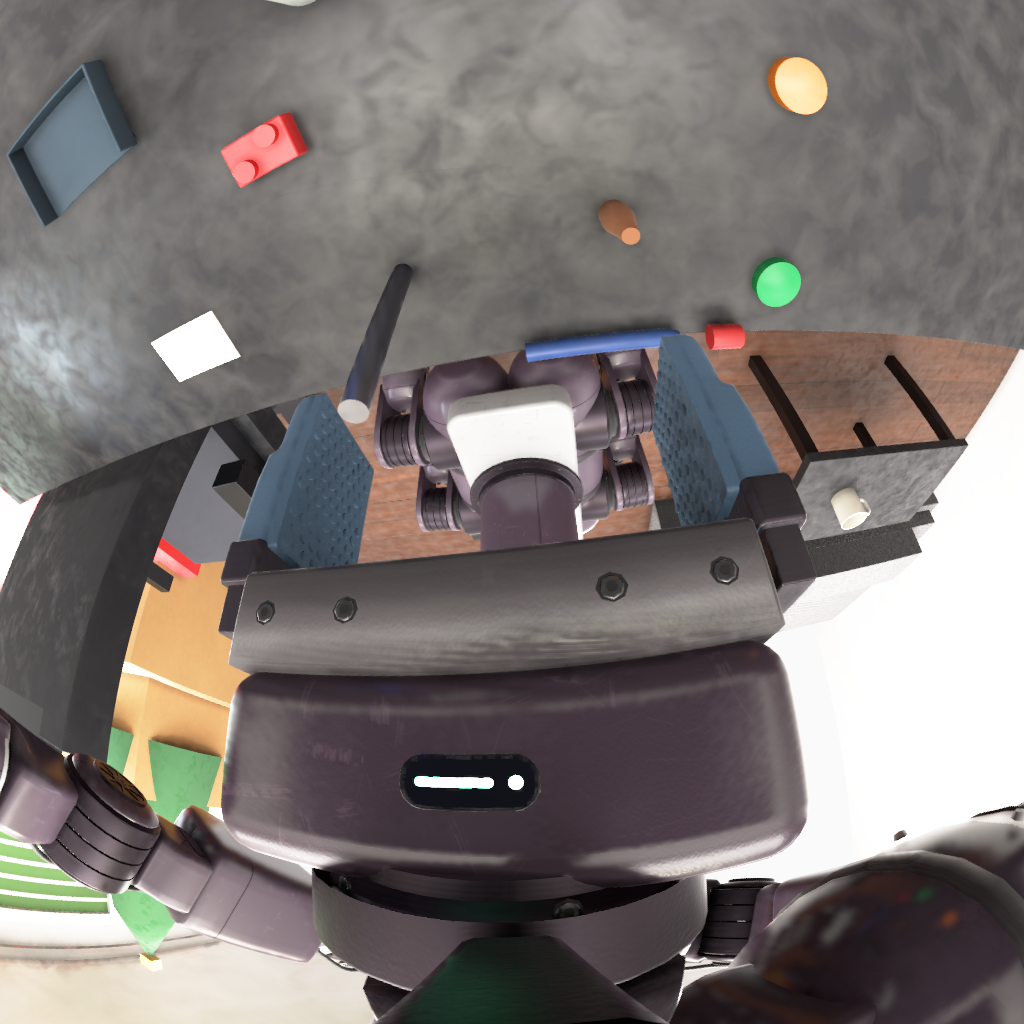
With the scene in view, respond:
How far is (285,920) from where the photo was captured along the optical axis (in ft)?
0.833

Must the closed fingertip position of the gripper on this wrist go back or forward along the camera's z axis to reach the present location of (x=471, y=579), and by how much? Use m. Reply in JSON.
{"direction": "back", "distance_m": 0.060}

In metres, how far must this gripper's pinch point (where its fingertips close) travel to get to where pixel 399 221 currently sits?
0.229

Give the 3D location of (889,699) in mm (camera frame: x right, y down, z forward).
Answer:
(2732, 1357, 2146)

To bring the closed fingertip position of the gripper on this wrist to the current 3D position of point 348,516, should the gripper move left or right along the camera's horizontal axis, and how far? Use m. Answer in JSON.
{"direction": "left", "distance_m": 0.045}

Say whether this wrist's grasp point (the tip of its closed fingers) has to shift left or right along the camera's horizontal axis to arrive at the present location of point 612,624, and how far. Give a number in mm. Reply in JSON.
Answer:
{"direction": "right", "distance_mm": 19}

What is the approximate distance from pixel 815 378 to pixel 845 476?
49.0 cm

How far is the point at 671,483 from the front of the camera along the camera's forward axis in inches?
4.73

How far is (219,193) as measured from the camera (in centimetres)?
21.0

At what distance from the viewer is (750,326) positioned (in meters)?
0.330

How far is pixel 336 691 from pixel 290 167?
0.326 meters

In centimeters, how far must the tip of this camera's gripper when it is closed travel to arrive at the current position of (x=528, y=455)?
56.0

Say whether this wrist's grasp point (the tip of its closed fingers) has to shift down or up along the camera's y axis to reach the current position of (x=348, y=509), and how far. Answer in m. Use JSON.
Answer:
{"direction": "down", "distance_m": 0.030}

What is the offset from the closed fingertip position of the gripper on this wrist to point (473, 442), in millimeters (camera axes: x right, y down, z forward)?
(-54, -74, 528)

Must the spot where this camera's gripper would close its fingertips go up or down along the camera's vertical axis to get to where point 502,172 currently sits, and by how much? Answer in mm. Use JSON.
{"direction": "up", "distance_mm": 194}

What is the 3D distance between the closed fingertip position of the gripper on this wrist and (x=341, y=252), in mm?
249

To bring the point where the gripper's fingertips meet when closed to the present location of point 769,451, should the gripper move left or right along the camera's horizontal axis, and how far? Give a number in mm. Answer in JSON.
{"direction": "right", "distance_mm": 57}

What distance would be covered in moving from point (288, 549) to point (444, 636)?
5.3 centimetres

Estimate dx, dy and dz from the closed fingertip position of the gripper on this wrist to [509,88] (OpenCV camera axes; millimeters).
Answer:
(3, -229, 53)

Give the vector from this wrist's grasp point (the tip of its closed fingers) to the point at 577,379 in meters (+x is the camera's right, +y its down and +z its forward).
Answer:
(0.103, -0.168, 0.508)
